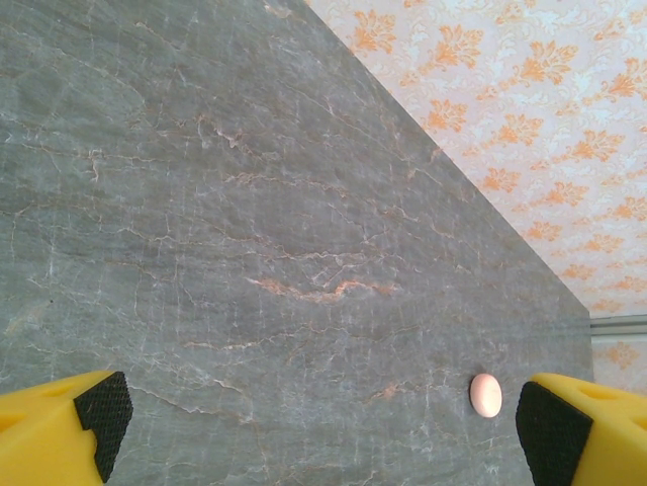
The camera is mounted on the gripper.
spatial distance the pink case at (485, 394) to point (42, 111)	50.3 centimetres
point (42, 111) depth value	24.6 centimetres
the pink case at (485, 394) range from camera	46.7 centimetres
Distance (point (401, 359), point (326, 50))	34.6 centimetres
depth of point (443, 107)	50.6 centimetres
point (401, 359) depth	41.1 centimetres
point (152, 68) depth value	30.1 centimetres
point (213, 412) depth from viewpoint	27.4 centimetres
